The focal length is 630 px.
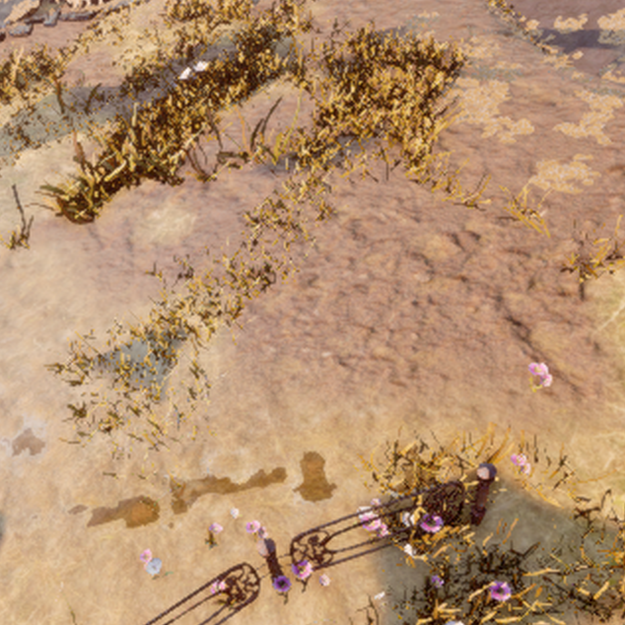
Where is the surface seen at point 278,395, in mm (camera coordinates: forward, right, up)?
(7590, -429, -1031)

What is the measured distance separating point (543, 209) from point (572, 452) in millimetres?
3823

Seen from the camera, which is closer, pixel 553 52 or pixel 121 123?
pixel 121 123

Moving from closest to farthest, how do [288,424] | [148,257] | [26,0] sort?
[288,424] < [148,257] < [26,0]

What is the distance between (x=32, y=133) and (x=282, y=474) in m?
9.90

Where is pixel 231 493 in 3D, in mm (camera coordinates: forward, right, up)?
(6638, -892, -1999)

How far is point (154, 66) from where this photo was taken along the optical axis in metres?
13.9

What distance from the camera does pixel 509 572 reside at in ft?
18.9

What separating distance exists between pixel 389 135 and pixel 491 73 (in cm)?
228

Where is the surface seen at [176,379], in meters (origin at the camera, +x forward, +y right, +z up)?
(7.90, -1.76, -0.88)

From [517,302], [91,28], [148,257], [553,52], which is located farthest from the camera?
[91,28]

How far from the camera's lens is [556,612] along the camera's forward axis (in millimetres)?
5274

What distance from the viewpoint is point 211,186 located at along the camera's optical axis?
1080cm

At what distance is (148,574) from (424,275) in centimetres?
511

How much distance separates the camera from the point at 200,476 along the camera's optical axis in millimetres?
6848

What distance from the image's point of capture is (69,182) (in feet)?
37.9

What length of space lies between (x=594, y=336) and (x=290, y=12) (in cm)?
1033

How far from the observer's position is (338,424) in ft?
23.4

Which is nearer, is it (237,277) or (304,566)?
(304,566)

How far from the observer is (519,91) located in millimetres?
11445

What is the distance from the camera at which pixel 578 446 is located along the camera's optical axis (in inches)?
261

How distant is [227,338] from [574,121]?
6.19 meters

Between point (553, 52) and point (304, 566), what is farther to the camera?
point (553, 52)
